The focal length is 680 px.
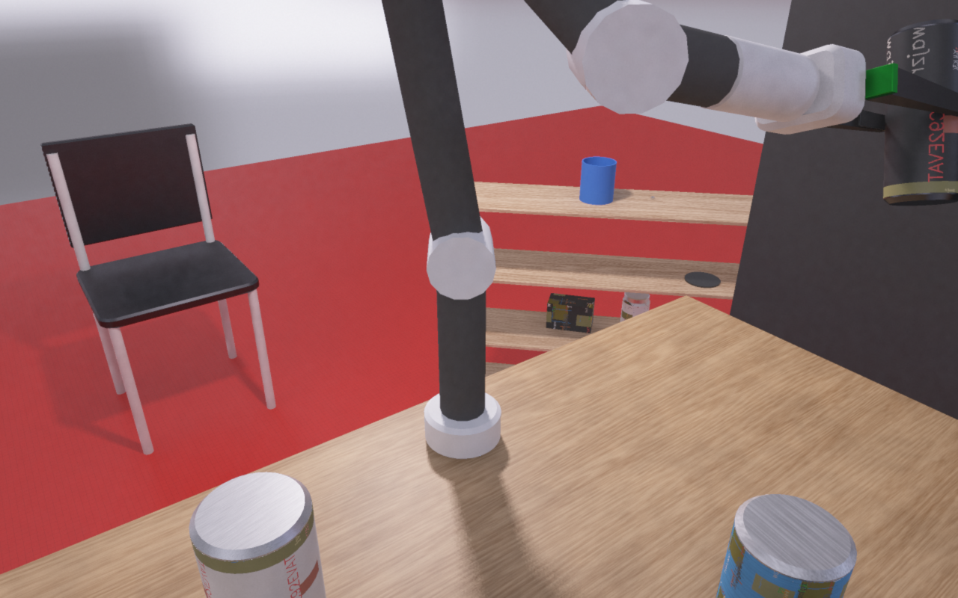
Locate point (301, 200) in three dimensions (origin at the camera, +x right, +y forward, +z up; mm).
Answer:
(-1054, 4041, 586)

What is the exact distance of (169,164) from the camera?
2121mm

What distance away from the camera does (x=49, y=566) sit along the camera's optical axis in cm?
52.0

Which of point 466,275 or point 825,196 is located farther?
point 825,196

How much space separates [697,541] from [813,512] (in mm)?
154

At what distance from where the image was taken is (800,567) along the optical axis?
37.1 centimetres

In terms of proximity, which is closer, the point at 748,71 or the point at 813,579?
the point at 813,579

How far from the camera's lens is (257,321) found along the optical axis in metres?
2.068

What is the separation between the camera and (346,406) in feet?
7.327

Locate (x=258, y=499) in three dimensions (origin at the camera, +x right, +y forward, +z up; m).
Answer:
(-0.140, 0.432, -0.128)

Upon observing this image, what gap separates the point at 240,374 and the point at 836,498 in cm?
214.5

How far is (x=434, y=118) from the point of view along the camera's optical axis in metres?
0.497

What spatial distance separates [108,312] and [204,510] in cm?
165.1

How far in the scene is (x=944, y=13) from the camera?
715 millimetres

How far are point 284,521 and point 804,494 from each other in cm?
44.1

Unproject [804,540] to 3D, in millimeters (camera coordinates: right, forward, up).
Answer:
(186, 388, -138)

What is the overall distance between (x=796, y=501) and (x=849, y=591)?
0.492 ft

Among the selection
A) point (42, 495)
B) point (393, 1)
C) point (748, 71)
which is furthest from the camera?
point (42, 495)

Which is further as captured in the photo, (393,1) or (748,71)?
(393,1)

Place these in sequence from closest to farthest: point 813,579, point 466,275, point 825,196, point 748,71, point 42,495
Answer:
point 813,579, point 748,71, point 466,275, point 825,196, point 42,495

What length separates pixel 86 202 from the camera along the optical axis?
2022mm

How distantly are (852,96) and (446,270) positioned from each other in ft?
1.002

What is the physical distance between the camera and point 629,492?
1.946 feet
